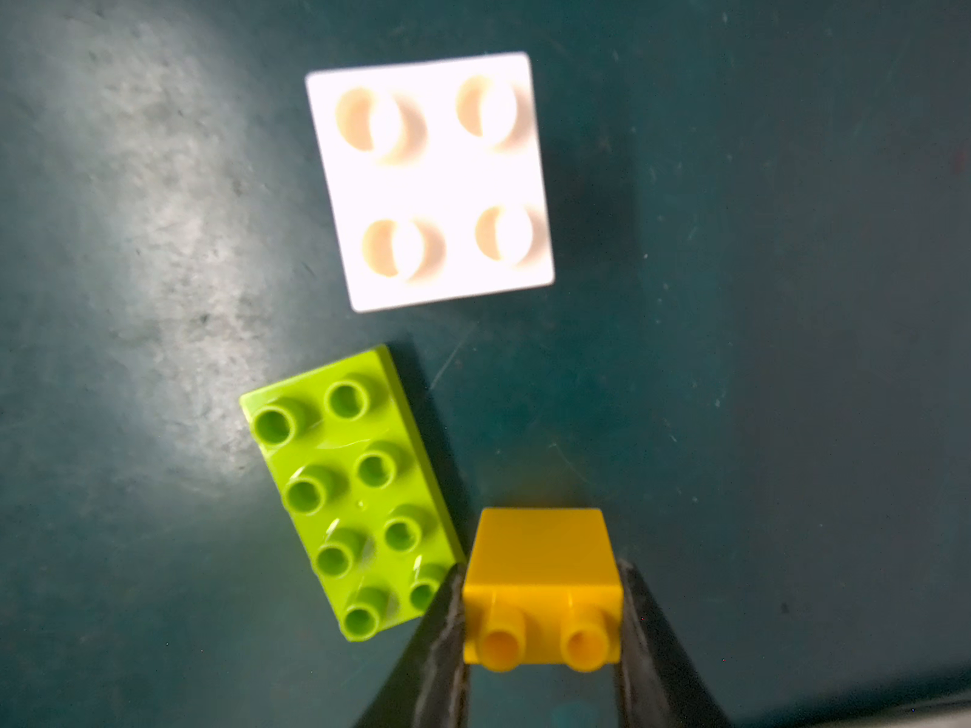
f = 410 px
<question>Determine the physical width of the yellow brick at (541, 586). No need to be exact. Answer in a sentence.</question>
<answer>The physical width of the yellow brick at (541, 586) comes out to 0.03 m.</answer>
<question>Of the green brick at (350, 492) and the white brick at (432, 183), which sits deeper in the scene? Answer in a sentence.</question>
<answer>Depth comparison of the green brick at (350, 492) and the white brick at (432, 183): the farther is the green brick.</answer>
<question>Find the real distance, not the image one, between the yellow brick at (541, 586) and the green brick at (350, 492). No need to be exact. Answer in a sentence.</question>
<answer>The green brick at (350, 492) lies at a distance from the yellow brick at (541, 586) of about 0.05 m.</answer>
